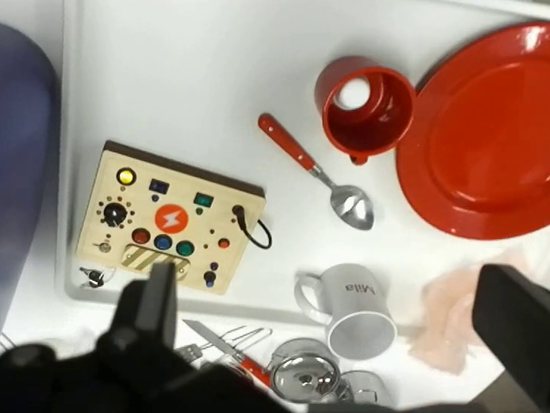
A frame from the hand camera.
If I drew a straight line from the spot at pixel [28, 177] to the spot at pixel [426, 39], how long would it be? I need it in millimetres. 429 millimetres.
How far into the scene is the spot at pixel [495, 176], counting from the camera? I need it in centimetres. 68.3 centimetres.
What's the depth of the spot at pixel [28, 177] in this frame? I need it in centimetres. 48.2 centimetres.
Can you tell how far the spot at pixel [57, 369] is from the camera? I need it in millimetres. 103 millimetres.
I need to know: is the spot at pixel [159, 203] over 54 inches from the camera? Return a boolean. False
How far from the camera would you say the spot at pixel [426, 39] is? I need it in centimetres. 60.4 centimetres.
